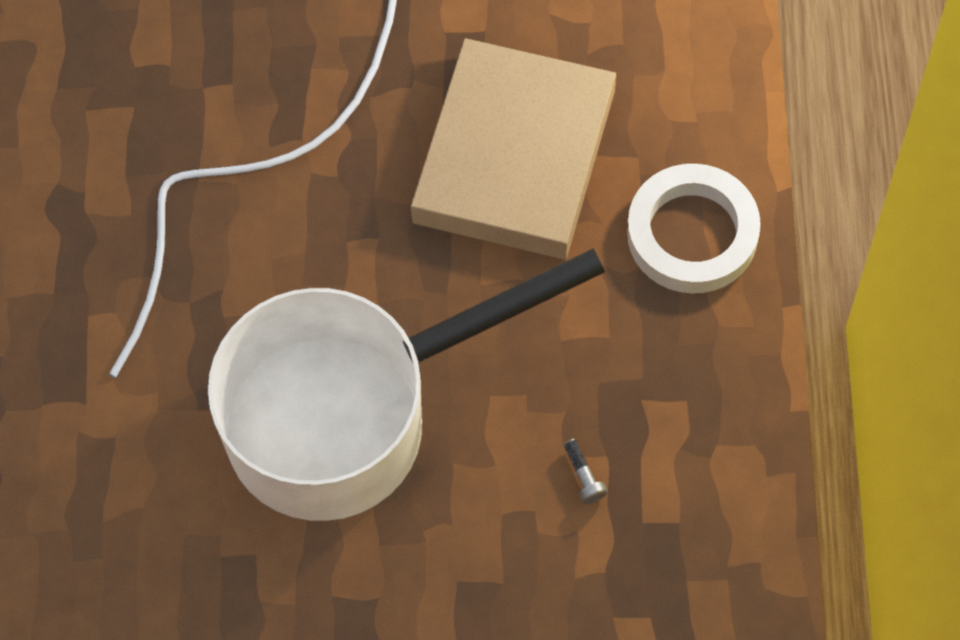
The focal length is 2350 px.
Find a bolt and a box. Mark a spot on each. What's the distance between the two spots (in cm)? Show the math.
Bolt: pixel (584, 475), depth ≈ 193.2 cm
Box: pixel (514, 148), depth ≈ 203.7 cm
Gap in the image plane ≈ 28.2 cm
Depth gap = 203.7 - 193.2 = 10.5 cm
Distance = sqrt(gap in the image plane^2 + depth gap^2) = sqrt(28.2^2 + 10.5^2) = 30.1 cm
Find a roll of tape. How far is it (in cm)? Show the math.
Location: (702, 186)
Opposite edges: (629, 219), (757, 237)
Size in the image = sqrt((757 - 629)^2 + (237 - 219)^2) = 129 px
Real size ≈ 11.0 cm
Depth = focal length * real size / size in the image = 2350 * 11.0 / 129 = 200.4 cm
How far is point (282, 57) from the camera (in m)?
2.12
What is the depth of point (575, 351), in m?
2.00
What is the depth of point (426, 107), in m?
2.09
